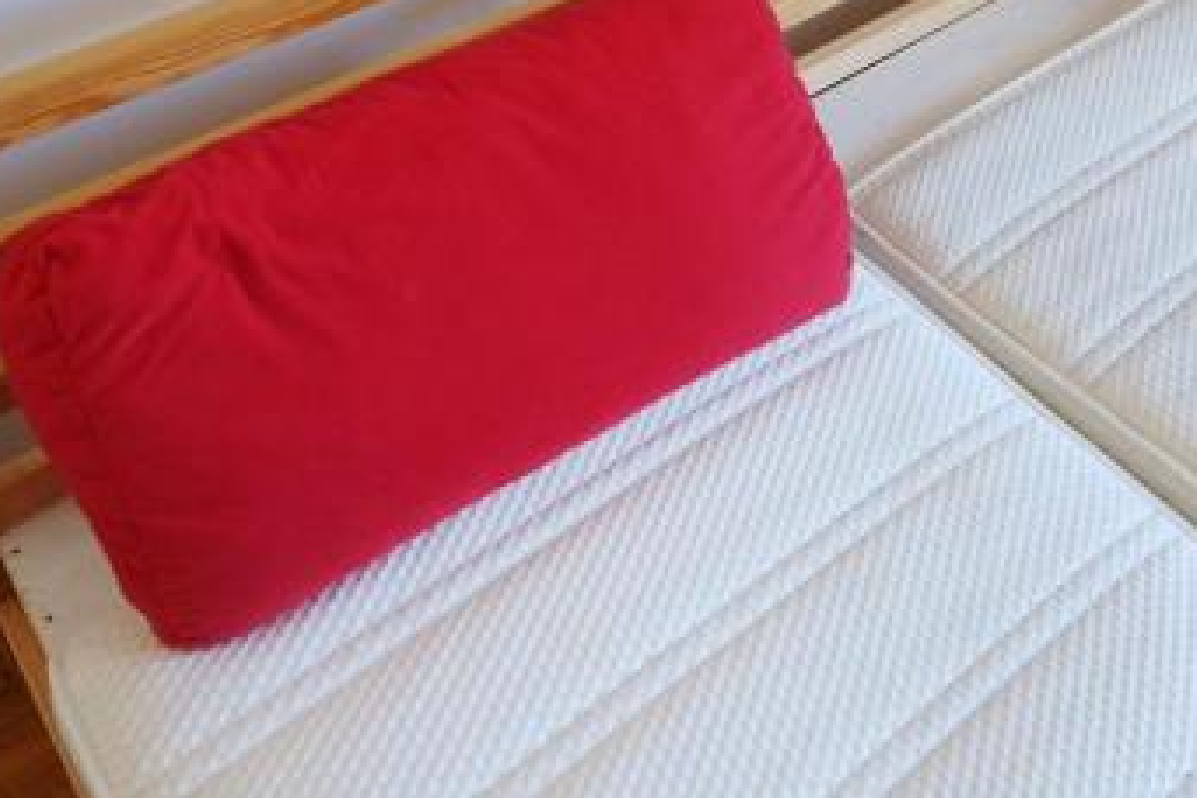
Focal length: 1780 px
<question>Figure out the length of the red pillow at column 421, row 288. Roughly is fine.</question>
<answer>0.6 m.</answer>
